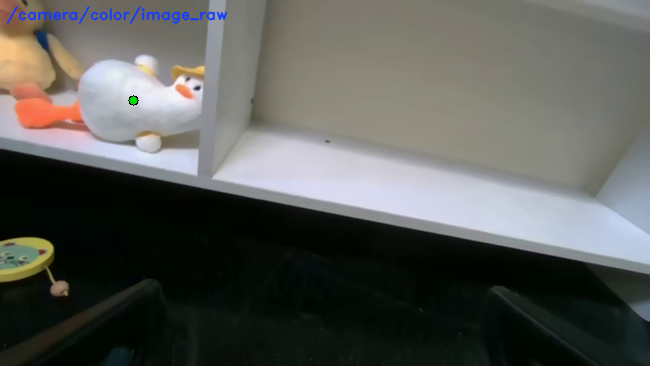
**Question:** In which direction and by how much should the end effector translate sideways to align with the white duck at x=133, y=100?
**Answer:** 16.8cm to the left to line up with the white duck at x=133, y=100.

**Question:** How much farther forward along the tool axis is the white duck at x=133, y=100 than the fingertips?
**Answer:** Approx. 21.0cm.

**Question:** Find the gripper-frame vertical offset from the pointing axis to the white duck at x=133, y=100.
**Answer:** That's 0.4cm up, gripper frame.

